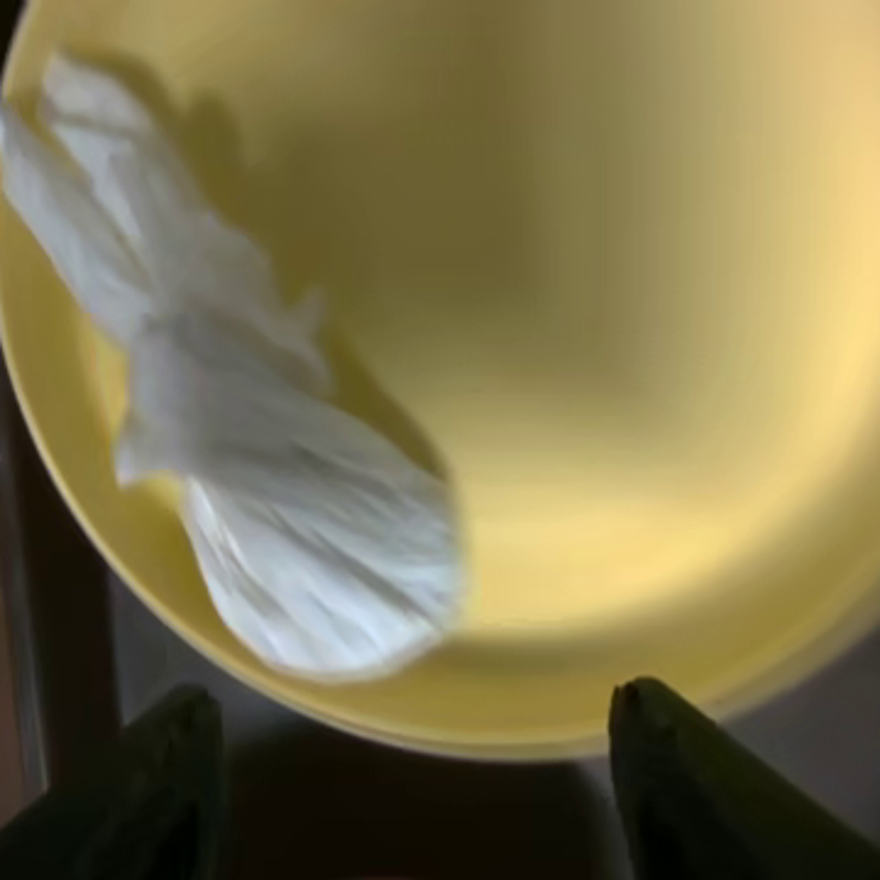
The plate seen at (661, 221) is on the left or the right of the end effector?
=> Right, I think.
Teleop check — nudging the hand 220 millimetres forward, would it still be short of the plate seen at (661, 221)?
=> No
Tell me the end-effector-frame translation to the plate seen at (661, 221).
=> The gripper should go 50 millimetres to the right, 43 millimetres up and 89 millimetres forward.
